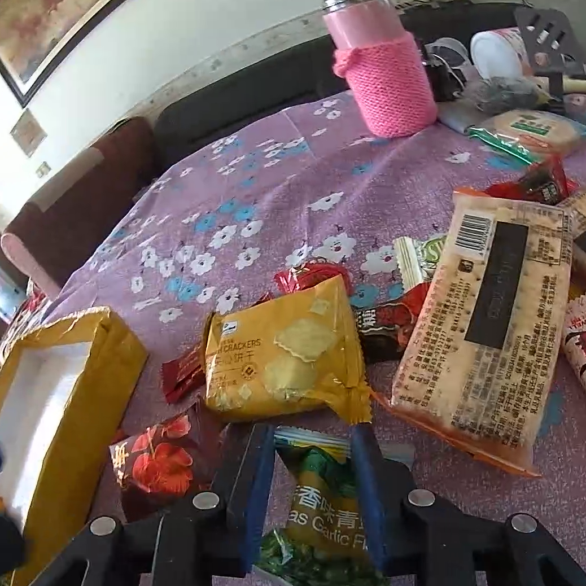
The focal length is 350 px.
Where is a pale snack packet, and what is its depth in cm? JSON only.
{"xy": [475, 373], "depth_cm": 11.2}
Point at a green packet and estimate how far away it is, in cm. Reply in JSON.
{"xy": [318, 556], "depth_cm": 9.7}
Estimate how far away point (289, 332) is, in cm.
14.7
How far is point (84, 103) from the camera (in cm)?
135.6
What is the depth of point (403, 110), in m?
0.272
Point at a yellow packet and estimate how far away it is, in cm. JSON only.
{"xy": [287, 355], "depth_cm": 14.3}
